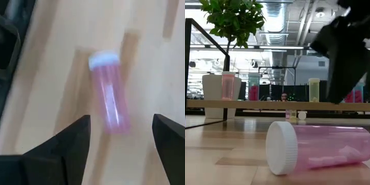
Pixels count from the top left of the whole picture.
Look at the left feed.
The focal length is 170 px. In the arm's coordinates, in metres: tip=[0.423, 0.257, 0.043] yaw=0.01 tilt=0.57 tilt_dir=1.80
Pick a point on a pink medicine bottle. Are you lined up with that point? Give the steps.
Pink medicine bottle: pixel (110, 98)
Where the gripper would land: (125, 123)
Error right in the image ≈ -0.013 m
Error up in the image ≈ 0.021 m
Image right, in the arm's axes = (cos(yaw), sin(yaw)) = (cos(0.01), sin(0.01)) = (1.000, 0.010)
Image up, in the arm's axes = (-sin(yaw), cos(yaw)) = (-0.010, 1.000)
Move = error right × image right + error up × image up = -0.013 × (1.000, 0.010) + 0.021 × (-0.010, 1.000) = (-0.013, 0.021) m
New position = tip + move = (0.423, 0.257) + (-0.013, 0.021) = (0.410, 0.278) m
Distance to move = √((-0.013)² + 0.021²) = 0.025 m
Lined up (within 0.02 m)? 0.025 ≥ 0.02, so no
